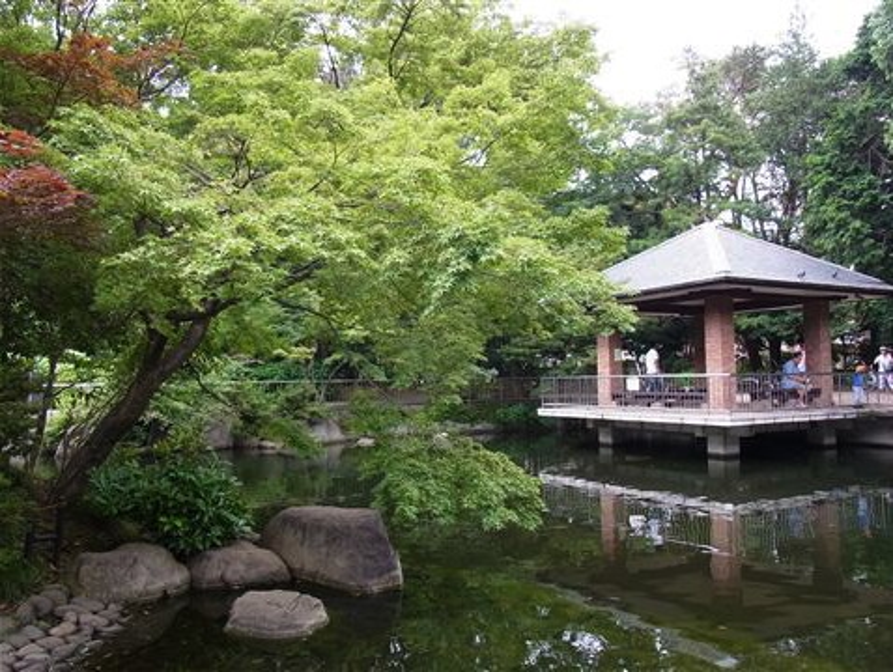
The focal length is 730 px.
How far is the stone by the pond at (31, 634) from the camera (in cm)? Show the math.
Opposite edges: (20, 631), (45, 634)
Real size ≈ 22.0 cm
Size in pixels = sqrt((45 - 20)^2 + (634 - 631)^2) = 25 px
Depth = focal length * real size / size in pixels = 730 * 22.0 / 25 = 642.4 cm
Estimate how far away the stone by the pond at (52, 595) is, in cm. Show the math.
Opposite edges: (45, 586), (66, 603)
Real size ≈ 25.9 cm
Size in pixels = sqrt((66 - 45)^2 + (603 - 586)^2) = 27 px
Depth = focal length * real size / size in pixels = 730 * 25.9 / 27 = 700.3 cm
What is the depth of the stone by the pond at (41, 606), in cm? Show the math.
Opposite edges: (28, 603), (54, 603)
Real size ≈ 24.5 cm
Size in pixels = 54 - 28 = 26 px
Depth = focal length * real size / size in pixels = 730 * 24.5 / 26 = 687.9 cm
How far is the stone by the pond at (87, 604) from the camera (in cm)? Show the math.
Opposite edges: (71, 607), (105, 606)
Real size ≈ 32.6 cm
Size in pixels = sqrt((105 - 71)^2 + (607 - 606)^2) = 34 px
Depth = focal length * real size / size in pixels = 730 * 32.6 / 34 = 699.9 cm
